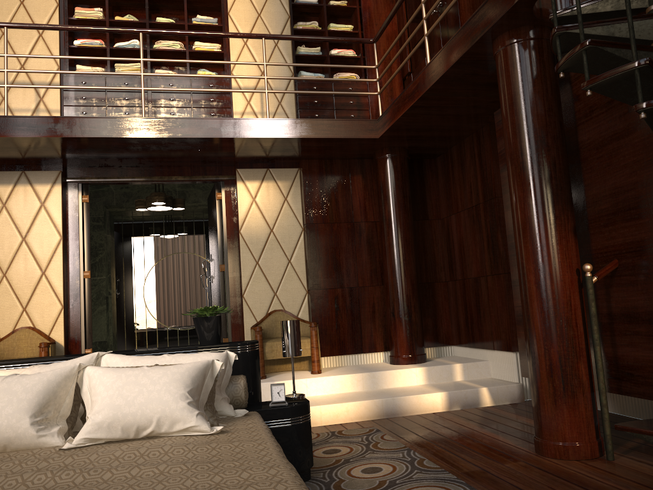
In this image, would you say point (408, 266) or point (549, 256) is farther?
point (408, 266)

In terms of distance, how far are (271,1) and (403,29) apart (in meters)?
1.85

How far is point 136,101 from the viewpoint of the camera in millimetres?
5161

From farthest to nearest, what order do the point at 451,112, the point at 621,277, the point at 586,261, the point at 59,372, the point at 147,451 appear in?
the point at 451,112
the point at 586,261
the point at 621,277
the point at 59,372
the point at 147,451

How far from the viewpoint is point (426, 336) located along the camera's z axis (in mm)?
5341

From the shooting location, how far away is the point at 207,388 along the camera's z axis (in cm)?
224

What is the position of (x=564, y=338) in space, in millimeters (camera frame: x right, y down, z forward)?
(1172, 461, 2790)

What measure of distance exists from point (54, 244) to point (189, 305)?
2263mm

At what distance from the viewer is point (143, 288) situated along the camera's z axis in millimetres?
6745

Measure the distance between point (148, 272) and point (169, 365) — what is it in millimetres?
4847

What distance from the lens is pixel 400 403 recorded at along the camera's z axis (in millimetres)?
4064

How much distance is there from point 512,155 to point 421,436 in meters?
1.73

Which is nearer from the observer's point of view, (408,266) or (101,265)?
(408,266)

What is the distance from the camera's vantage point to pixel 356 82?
5.68 meters

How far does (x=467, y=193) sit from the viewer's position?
4.96 metres

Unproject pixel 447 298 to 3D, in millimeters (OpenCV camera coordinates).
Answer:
(1168, 512, 5438)

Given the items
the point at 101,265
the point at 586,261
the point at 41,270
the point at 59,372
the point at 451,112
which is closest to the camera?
the point at 59,372

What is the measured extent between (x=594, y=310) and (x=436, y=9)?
3.29 metres

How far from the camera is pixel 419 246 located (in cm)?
543

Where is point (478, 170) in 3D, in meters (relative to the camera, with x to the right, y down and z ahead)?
(1.28, -0.63, 4.76)

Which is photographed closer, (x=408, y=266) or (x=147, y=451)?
(x=147, y=451)

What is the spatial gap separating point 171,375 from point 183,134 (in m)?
2.71

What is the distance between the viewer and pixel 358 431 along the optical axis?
143 inches
